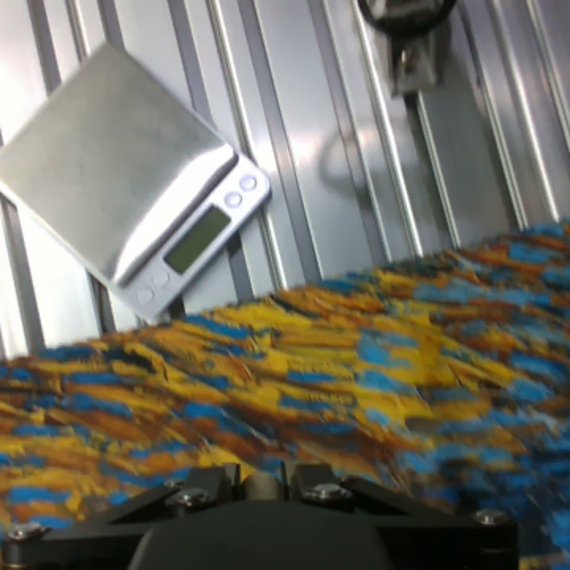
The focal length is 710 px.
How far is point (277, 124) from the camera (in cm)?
41.0
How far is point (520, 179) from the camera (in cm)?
40.8
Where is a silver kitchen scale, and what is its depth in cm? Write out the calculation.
Pixel: (117, 167)
Edge pixels: (46, 103), (213, 256)
Size in pixels = √((213 - 46)² + (256 - 103)²) = 226 px
Actual size ≈ 12.3 cm
Depth = focal length · actual size / size in pixels = 710 · 12.3 / 226 = 38.6 cm
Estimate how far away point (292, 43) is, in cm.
41.5
